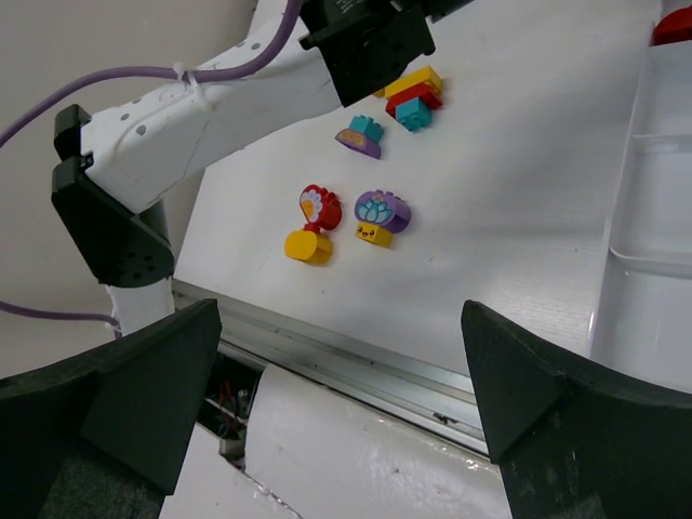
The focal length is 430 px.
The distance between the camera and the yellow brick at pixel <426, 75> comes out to fifty centimetres.
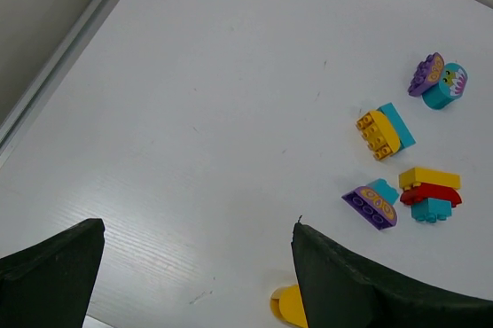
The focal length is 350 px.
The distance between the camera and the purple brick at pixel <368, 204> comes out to forty-one centimetres.
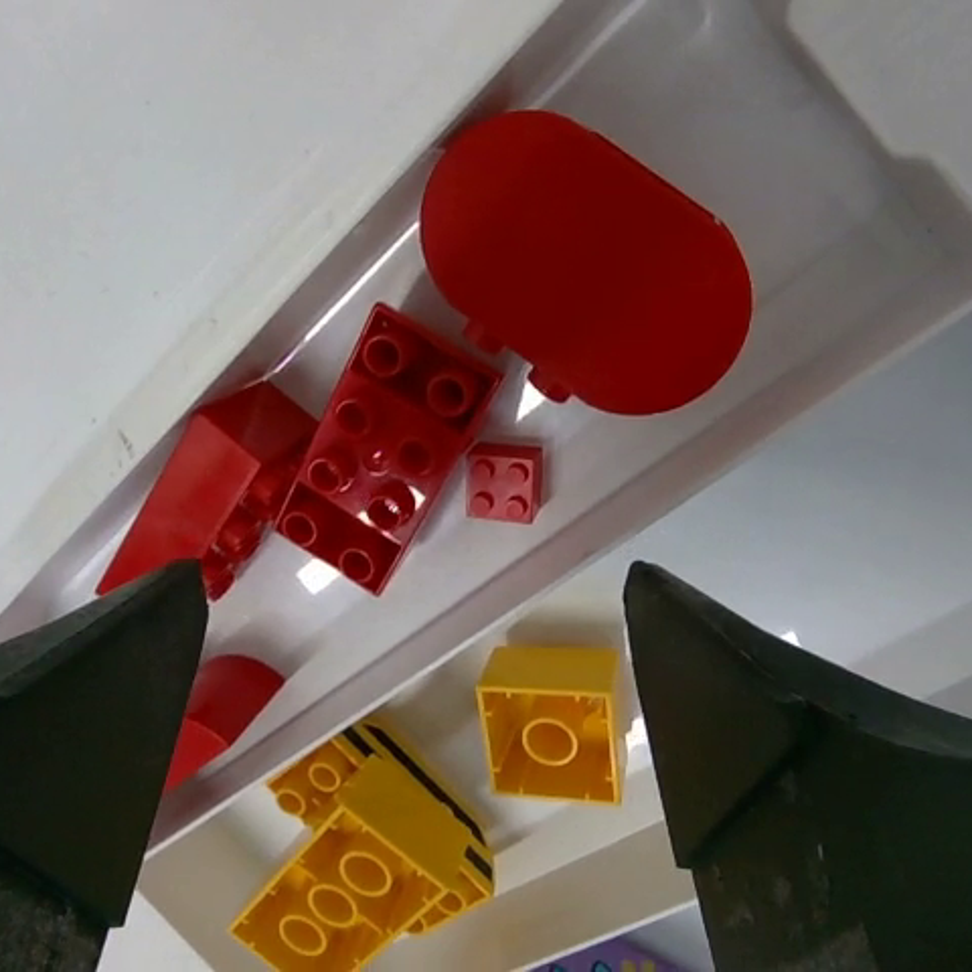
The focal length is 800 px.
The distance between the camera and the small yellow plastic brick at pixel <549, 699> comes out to nineteen centimetres.
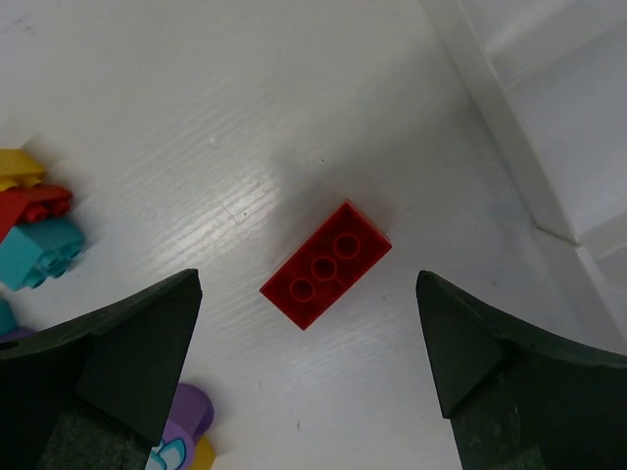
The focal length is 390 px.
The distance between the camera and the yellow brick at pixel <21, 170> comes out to twenty centimetres.
